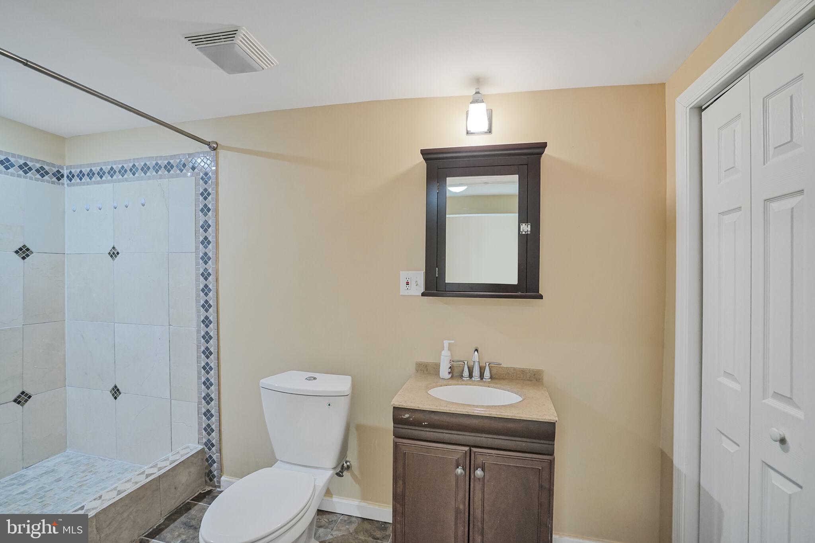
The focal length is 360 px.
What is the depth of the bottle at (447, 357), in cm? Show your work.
Opposite edges: (447, 340), (445, 379)
Real size ≈ 19.6 cm
Size in the image = √((447 - 445)² + (379 - 340)²) = 39 px
Distance from the camera = focal length × real size / size in the image = 360 × 19.6 / 39 = 180.9 cm
